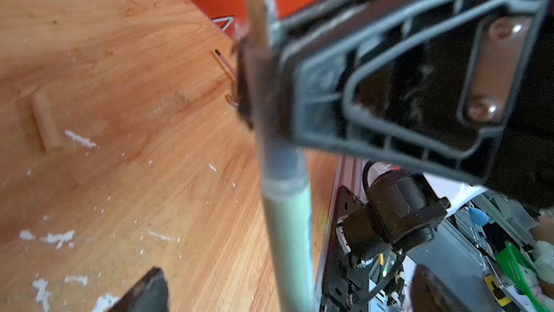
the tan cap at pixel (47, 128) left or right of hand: left
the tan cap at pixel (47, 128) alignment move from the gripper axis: 21.5 cm to the left / 3.8 cm down
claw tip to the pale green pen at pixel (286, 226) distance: 4.2 cm
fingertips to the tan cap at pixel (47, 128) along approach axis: 17.2 cm
